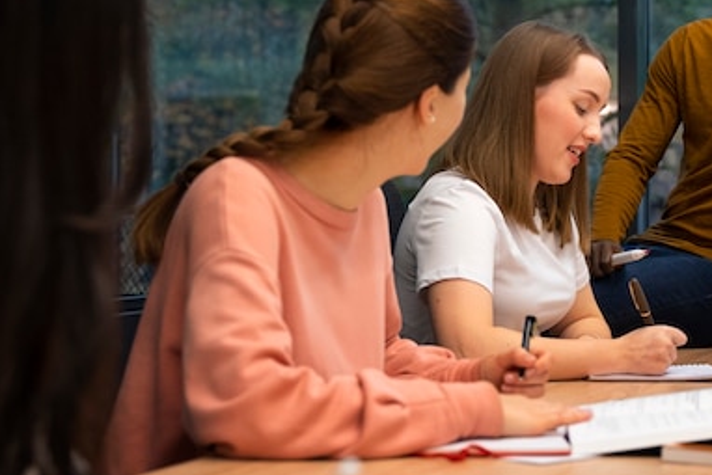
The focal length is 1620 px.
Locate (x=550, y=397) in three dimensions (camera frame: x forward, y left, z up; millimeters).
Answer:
(2345, -281, -231)

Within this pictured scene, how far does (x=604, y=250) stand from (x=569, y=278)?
56 centimetres

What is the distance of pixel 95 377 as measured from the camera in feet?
3.94

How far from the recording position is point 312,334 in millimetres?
1930

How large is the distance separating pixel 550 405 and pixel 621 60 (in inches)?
122

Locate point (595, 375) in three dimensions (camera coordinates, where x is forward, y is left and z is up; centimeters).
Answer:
(262, -39, -22)

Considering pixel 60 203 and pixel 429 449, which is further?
pixel 429 449

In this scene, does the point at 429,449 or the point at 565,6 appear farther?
the point at 565,6

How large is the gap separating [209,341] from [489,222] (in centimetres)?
113

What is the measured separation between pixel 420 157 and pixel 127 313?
1281mm

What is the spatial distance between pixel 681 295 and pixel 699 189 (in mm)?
433

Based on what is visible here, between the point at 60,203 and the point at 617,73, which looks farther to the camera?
the point at 617,73

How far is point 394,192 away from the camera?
3.28 metres

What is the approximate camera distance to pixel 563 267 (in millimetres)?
3005

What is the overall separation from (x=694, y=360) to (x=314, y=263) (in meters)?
1.29

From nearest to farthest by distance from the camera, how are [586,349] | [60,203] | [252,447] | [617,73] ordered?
[60,203] → [252,447] → [586,349] → [617,73]

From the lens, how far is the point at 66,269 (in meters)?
1.13

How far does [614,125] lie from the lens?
4.77 meters

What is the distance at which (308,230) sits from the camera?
195 cm

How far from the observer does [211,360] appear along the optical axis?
166cm

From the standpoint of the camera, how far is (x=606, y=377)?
8.57 ft

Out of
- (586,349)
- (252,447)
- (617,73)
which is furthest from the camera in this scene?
(617,73)

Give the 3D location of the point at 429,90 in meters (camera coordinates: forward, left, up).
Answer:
(1.95, -0.09, 0.18)
